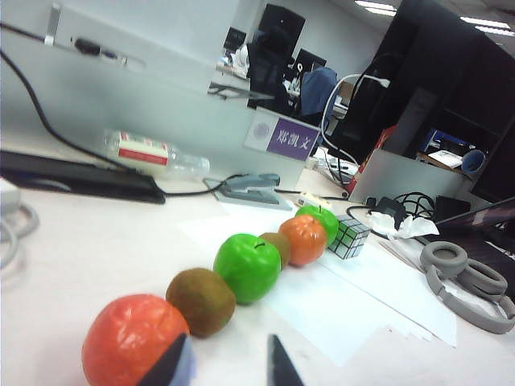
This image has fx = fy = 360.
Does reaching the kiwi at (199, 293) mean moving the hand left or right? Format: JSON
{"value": "left"}
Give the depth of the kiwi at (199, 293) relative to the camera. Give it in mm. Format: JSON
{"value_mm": 353}
